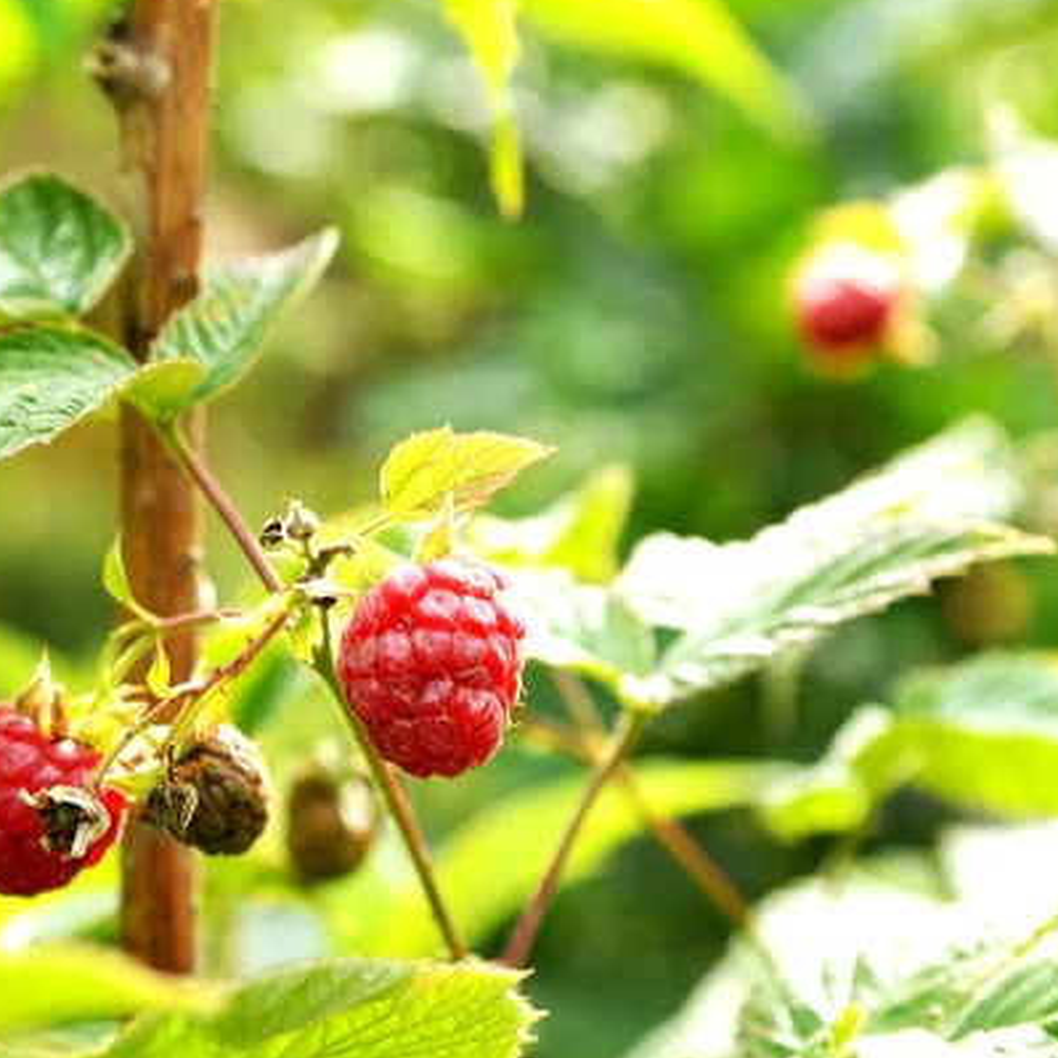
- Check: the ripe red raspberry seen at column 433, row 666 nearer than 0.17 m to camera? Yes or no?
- No.
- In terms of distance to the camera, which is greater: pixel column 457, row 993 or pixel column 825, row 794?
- I'd go with pixel column 825, row 794.
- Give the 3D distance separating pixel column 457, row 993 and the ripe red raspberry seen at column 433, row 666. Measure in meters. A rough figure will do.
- I'd say 0.03 m.
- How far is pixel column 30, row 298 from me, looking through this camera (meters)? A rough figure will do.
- I'd say 0.29 m.
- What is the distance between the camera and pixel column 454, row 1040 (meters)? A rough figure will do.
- Estimated at 0.27 m.
